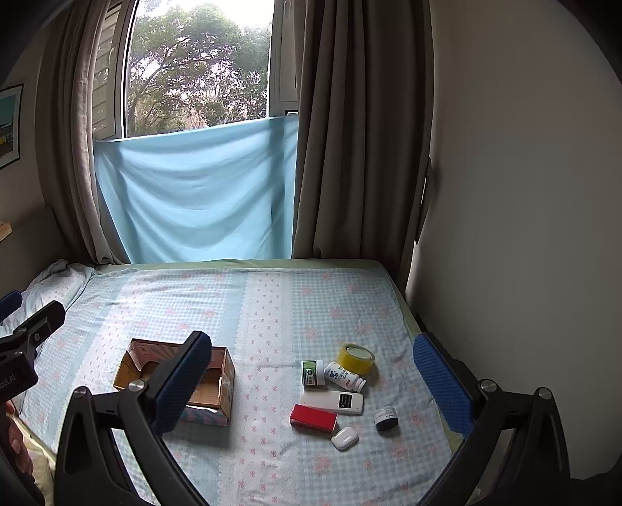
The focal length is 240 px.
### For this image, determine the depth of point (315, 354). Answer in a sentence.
The camera sees point (315, 354) at a depth of 65.7 cm.

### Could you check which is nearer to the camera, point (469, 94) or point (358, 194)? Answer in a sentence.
The nearer to the camera, of point (469, 94) and point (358, 194), is point (469, 94).

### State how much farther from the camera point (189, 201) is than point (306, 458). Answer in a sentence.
The depth of point (189, 201) exceeds that of point (306, 458) by 69.8 cm.

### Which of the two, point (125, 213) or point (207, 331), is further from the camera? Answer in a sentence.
In this photo, of point (125, 213) and point (207, 331), the more distant one is point (125, 213).

